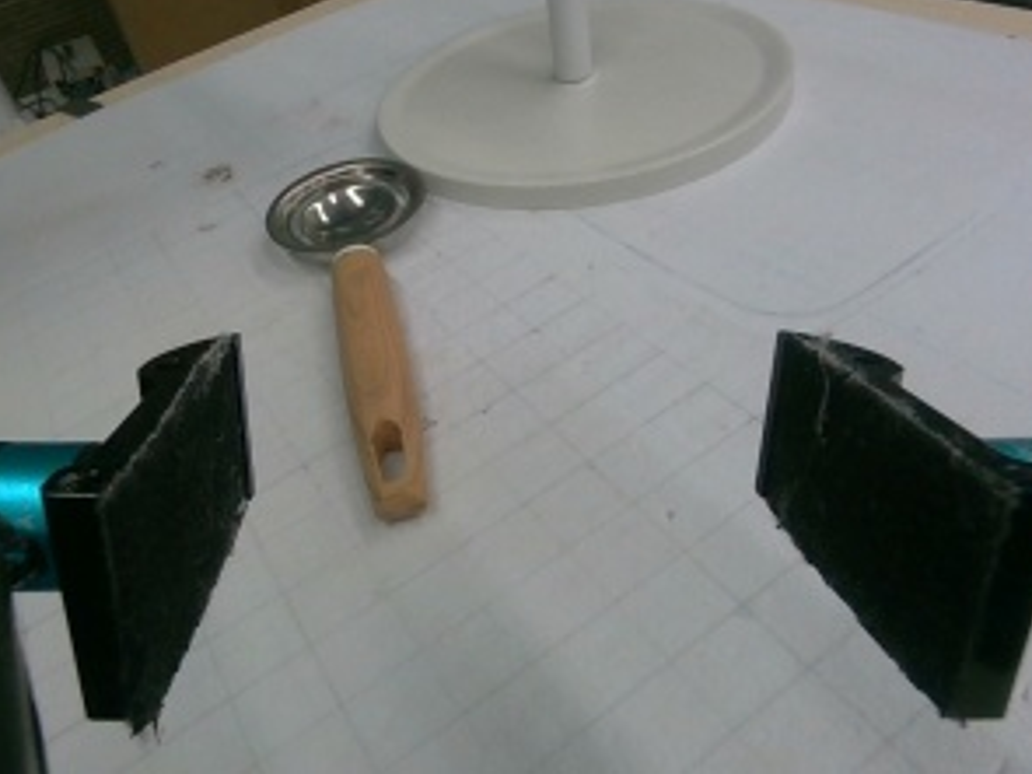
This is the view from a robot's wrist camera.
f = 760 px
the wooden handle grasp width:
0.02 meters
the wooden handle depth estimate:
0.26 meters
